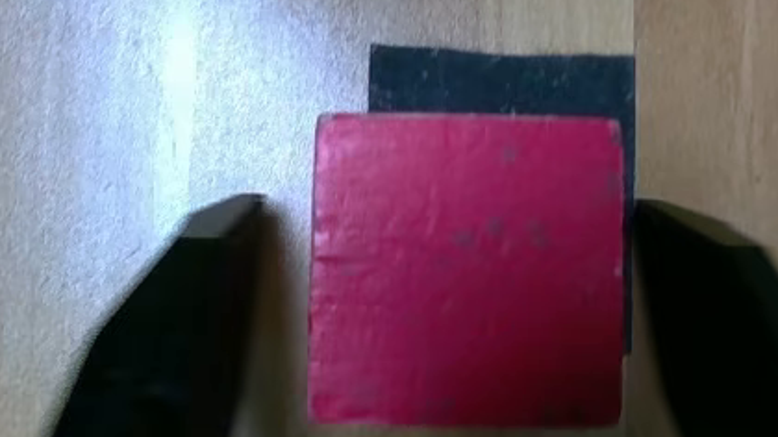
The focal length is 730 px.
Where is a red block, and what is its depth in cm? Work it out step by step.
Pixel: (467, 269)
Edge pixels: (312, 268), (621, 272)
Apparent size = √((621 − 312)² + (272 − 268)²) = 309 px
Physical size ≈ 4.2 cm
Depth = focal length × physical size ÷ apparent size = 730 × 4.2 ÷ 309 = 9.9 cm
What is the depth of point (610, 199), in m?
0.098
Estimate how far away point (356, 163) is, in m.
0.100
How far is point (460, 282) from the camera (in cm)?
9.7
